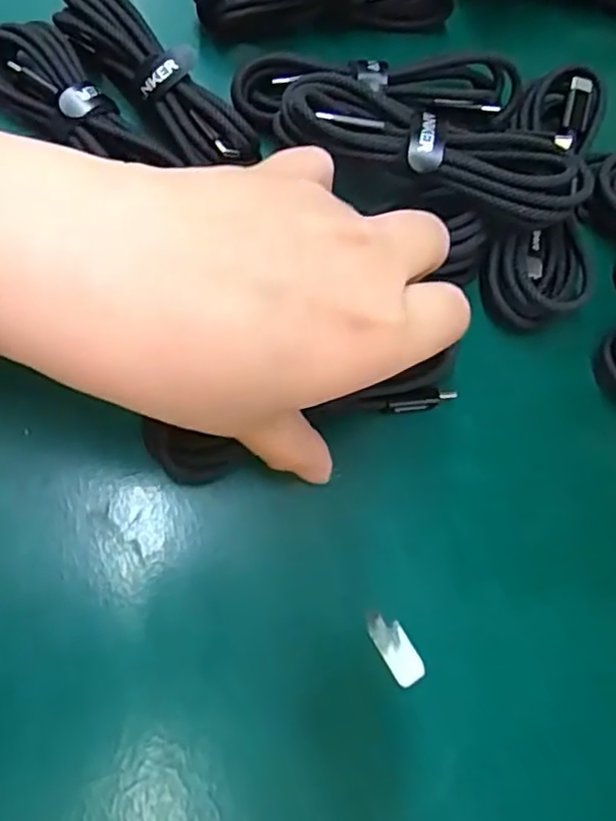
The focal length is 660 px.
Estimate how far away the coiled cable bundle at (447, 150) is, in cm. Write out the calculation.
Opposite edges: (278, 111), (591, 194)
Physical span ≈ 12.2 cm
Apparent span = √((591 − 278)² + (194 − 111)²) = 324 px
Distance = focal length × physical span ÷ apparent span = 660 × 12.2 ÷ 324 = 24.9 cm
